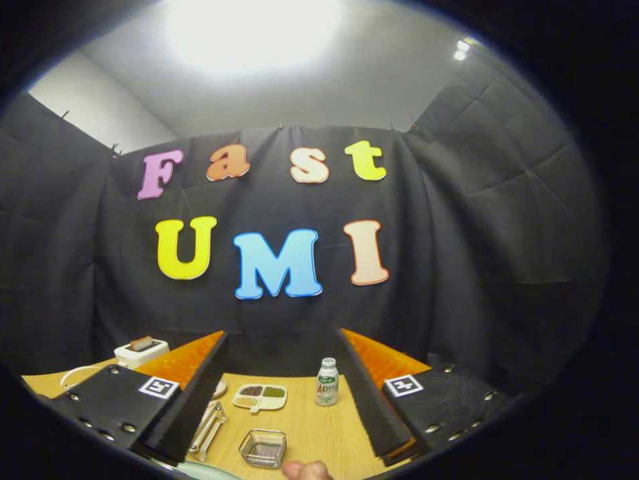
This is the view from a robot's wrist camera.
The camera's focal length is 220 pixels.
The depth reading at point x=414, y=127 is 0.947 meters.
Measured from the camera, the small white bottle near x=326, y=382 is 0.440 meters away.
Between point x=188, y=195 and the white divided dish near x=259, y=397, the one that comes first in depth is the white divided dish near x=259, y=397.
